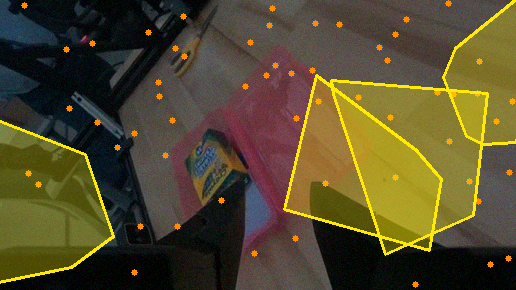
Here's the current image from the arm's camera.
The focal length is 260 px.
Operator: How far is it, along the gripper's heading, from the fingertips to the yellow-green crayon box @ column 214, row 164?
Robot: The remaining forward travel before the fingers are even with the yellow-green crayon box @ column 214, row 164 is 9.3 in.
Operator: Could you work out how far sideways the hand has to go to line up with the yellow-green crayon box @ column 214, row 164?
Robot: Measured left/right from the fingertips, the yellow-green crayon box @ column 214, row 164 sits 2.7 in to the left.
